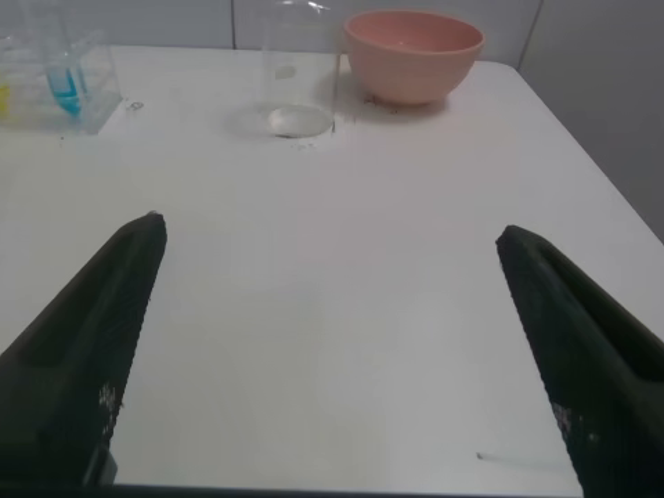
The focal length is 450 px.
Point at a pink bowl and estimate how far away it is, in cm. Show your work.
Location: (410, 75)
Endpoints: (349, 57), (476, 57)
Span in pixels = 476 - 349 = 127 px
Physical span ≈ 12.7 cm
Depth = focal length * physical span / span in pixels = 450 * 12.7 / 127 = 45.0 cm
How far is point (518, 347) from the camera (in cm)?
26.8
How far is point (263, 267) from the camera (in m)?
0.31
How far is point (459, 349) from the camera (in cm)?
26.6
